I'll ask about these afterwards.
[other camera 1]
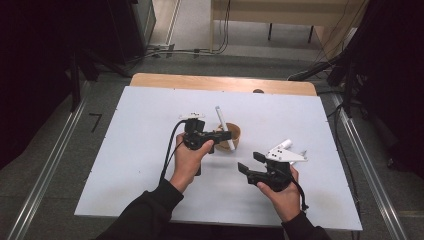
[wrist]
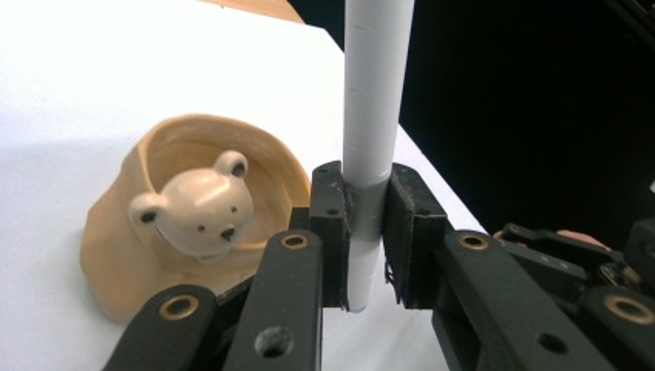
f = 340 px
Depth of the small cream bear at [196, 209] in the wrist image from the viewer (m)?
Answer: About 0.094 m from the camera.
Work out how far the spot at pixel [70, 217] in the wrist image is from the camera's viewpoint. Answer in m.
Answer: Around 0.164 m.
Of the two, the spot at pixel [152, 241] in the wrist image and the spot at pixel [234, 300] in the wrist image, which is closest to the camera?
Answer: Closer: the spot at pixel [234, 300] in the wrist image
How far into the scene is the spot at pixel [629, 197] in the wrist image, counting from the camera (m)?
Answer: It's about 0.832 m away.
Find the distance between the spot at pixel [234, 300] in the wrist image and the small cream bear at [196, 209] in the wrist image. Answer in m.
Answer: Best guess: 0.035 m.
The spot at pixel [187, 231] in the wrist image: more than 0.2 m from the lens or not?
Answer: no
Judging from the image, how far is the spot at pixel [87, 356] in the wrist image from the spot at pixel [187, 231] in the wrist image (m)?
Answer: Close to 0.096 m.
